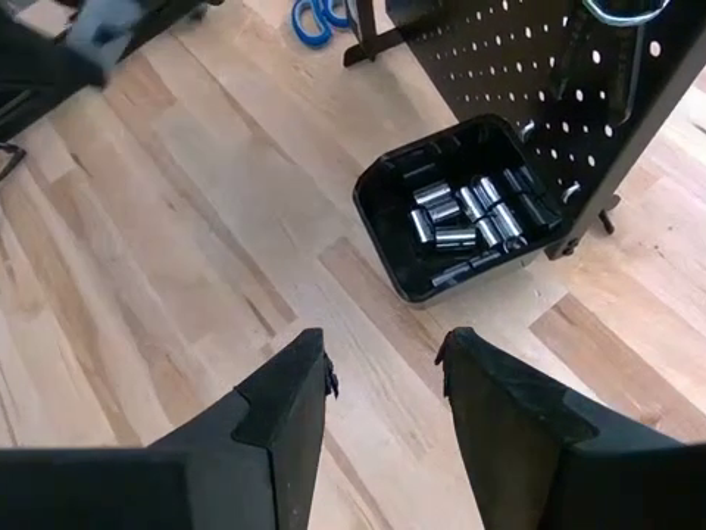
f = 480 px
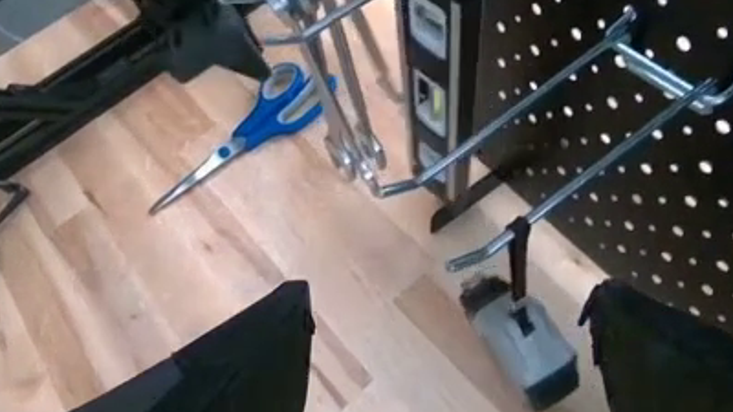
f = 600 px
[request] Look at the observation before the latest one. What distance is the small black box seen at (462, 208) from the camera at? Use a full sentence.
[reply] The estimated depth of the small black box seen at (462, 208) from the camera is 33.5 centimetres.
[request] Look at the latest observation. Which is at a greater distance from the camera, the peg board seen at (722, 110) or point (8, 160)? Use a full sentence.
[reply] Of the two, the peg board seen at (722, 110) and point (8, 160), the farther is point (8, 160).
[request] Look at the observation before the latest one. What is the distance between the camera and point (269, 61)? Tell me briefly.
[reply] Point (269, 61) is at a depth of 51.6 centimetres.
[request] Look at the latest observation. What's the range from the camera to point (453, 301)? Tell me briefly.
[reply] The range from the camera to point (453, 301) is 41.1 centimetres.
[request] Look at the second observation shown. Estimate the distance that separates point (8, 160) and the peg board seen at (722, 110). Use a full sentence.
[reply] A string stretched from point (8, 160) to the peg board seen at (722, 110) would measure 59.7 centimetres.
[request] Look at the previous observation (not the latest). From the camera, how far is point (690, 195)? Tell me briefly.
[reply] The z-distance from the camera to point (690, 195) is 38.8 centimetres.
